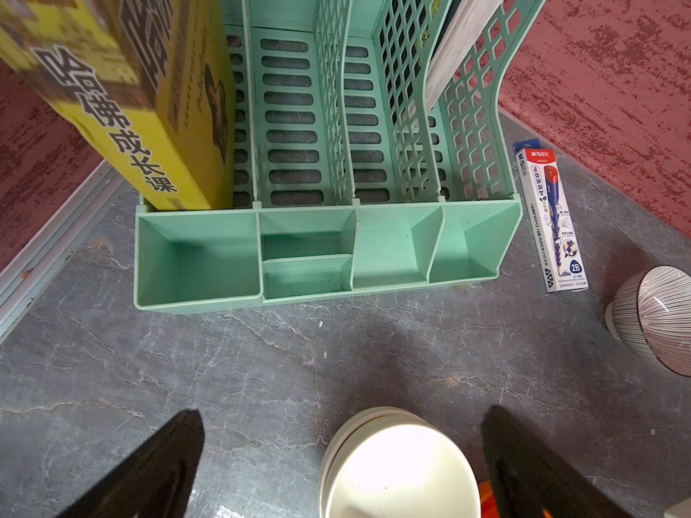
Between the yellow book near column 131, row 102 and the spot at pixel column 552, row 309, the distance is 45 centimetres.
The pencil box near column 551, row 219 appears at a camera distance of 38 centimetres.
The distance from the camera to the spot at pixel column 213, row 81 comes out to 22 centimetres.
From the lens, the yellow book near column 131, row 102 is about 12 centimetres away.
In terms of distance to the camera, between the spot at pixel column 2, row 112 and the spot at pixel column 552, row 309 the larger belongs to the spot at pixel column 552, row 309.
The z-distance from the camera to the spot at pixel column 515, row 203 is 28 centimetres.
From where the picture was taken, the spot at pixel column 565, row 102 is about 40 centimetres away.
